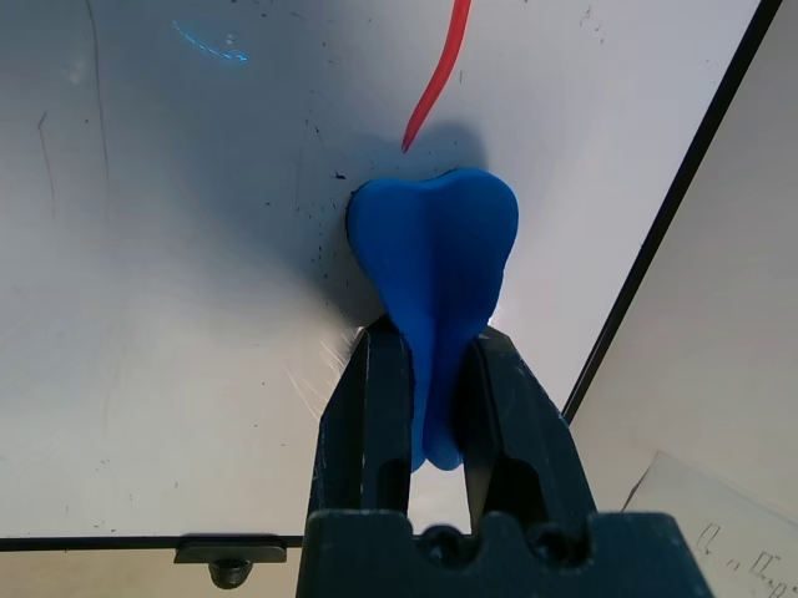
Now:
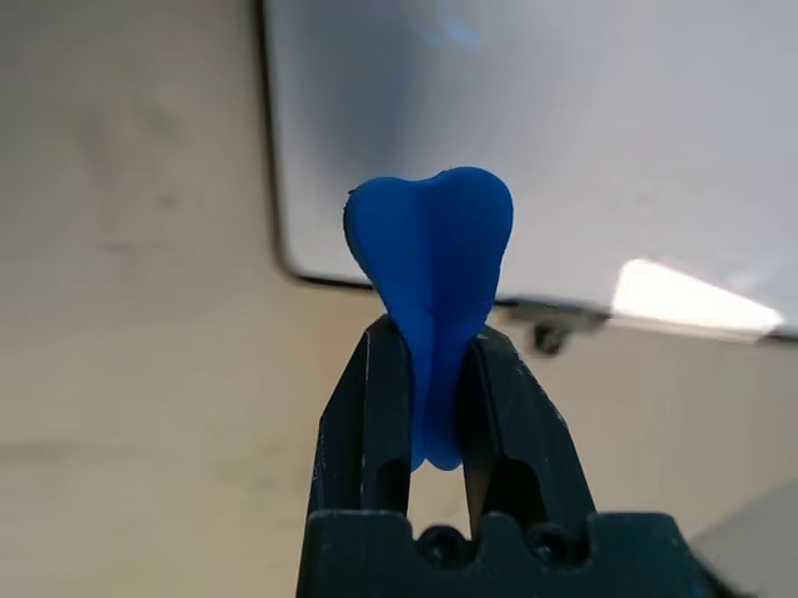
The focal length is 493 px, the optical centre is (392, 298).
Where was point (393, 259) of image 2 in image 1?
moved
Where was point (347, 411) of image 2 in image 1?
on the gripper
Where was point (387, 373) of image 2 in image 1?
on the gripper
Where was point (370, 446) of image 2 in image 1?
on the gripper
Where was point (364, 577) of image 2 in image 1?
on the gripper
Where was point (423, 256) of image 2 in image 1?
moved
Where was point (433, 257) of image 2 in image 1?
moved
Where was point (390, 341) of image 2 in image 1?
on the gripper
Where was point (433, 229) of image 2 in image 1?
moved
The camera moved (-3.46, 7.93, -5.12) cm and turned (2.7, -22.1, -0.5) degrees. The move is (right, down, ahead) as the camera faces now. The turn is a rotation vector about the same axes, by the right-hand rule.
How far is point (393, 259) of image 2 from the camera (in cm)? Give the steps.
Same point in image 1: it moved, so can't triangulate
Depth by eye ≈ 10.0 cm
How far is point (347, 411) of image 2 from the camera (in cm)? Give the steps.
Same point in image 1: it moves with the camera, so can't triangulate
Depth by eye ≈ 8.6 cm
